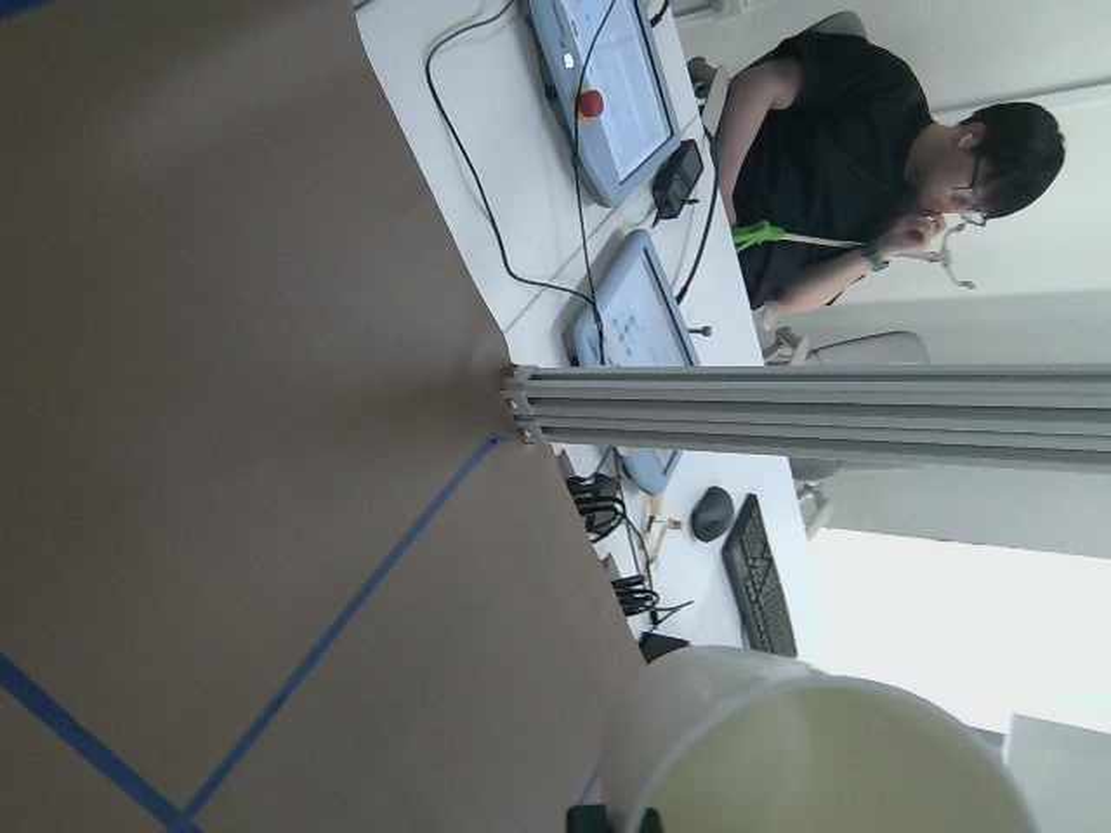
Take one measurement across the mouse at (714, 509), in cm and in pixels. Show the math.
Physical size ≈ 9.0 cm
Opposite edges: (699, 540), (724, 490)
Size in pixels = √((724 - 699)² + (540 - 490)²) = 56 px
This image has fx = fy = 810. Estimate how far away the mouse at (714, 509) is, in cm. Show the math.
Depth = focal length · physical size / size in pixels = 810 · 9.0 / 56 = 130.2 cm
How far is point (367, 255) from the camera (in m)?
0.553
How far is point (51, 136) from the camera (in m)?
0.390
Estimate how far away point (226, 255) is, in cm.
46.8
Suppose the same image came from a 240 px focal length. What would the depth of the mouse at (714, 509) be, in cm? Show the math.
Depth = focal length · physical size / size in pixels = 240 · 9.0 / 56 = 38.6 cm
